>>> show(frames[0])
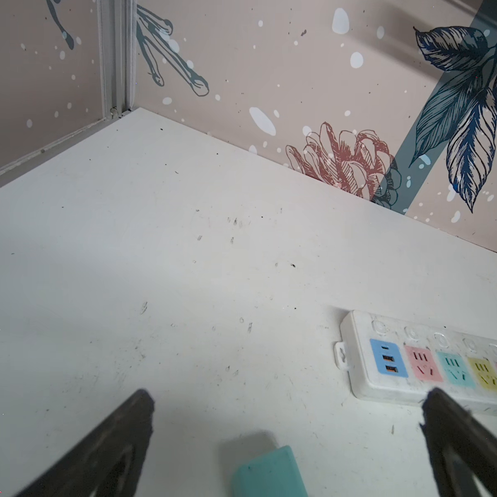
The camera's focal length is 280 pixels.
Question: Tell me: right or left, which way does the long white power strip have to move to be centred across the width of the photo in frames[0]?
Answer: left

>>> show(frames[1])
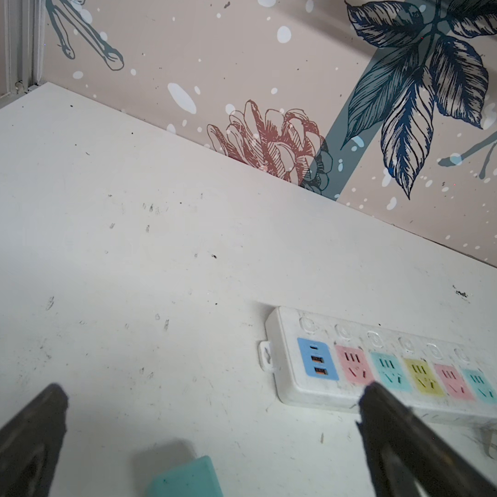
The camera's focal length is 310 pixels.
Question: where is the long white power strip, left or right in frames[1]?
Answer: right

